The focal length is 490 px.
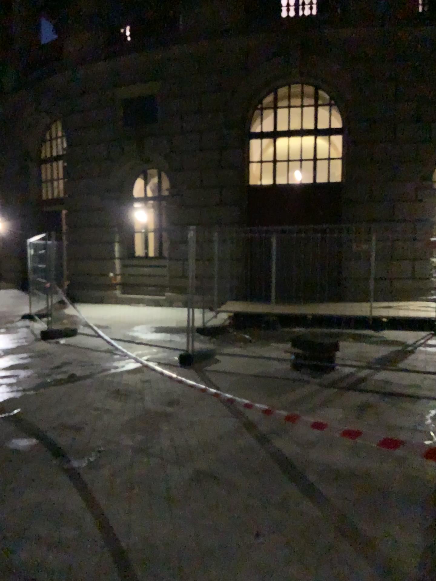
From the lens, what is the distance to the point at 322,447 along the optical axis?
12.8 feet

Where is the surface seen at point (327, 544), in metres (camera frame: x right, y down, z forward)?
(0.57, 1.35, 2.52)

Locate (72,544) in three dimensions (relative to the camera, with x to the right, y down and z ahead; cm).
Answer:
(-73, 132, 246)

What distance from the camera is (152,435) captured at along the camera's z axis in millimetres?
4008

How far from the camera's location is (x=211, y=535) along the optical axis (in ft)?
8.45

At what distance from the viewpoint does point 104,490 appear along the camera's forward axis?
3035 millimetres

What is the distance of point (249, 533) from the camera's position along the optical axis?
261 cm

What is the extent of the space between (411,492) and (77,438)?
98.5 inches

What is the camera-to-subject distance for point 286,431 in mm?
4227

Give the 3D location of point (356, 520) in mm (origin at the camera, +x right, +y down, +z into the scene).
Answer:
(792, 1339, 2764)

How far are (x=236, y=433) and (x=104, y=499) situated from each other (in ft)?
4.83

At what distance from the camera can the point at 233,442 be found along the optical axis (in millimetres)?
3918

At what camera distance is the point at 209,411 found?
481 centimetres

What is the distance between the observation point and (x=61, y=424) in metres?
4.23
